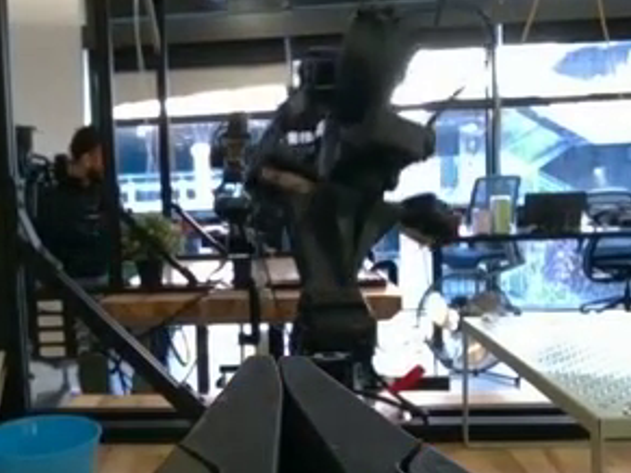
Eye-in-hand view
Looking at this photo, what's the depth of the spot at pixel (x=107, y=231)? 199.6 centimeters
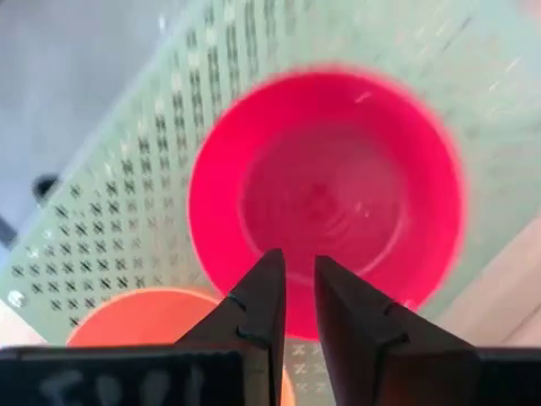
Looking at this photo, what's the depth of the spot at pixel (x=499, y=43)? 31.7 centimeters
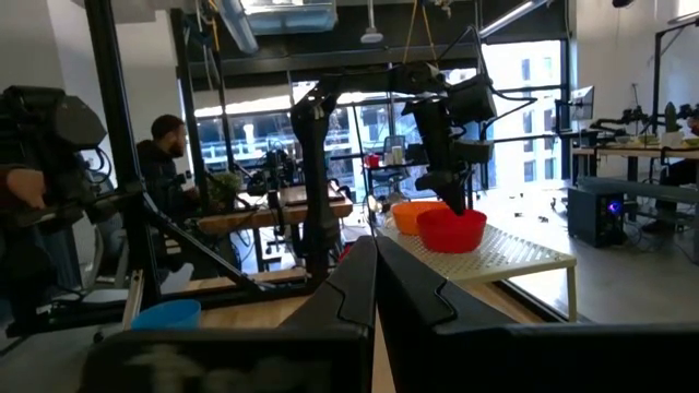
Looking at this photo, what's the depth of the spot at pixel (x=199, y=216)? 188.8 centimeters
